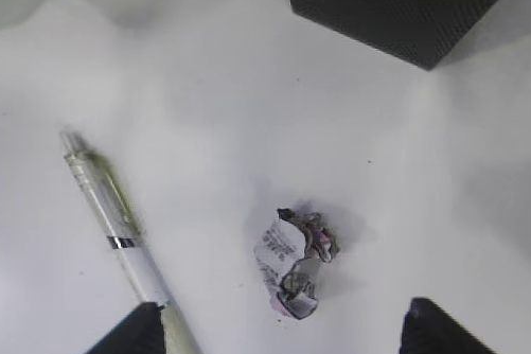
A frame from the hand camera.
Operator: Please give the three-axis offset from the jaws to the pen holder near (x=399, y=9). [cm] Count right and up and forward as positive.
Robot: 4.4, 6.0, 9.3
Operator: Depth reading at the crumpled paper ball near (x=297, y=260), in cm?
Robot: 22.1
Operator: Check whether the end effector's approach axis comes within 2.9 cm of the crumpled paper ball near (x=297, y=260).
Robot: No
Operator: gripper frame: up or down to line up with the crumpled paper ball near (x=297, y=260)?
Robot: down
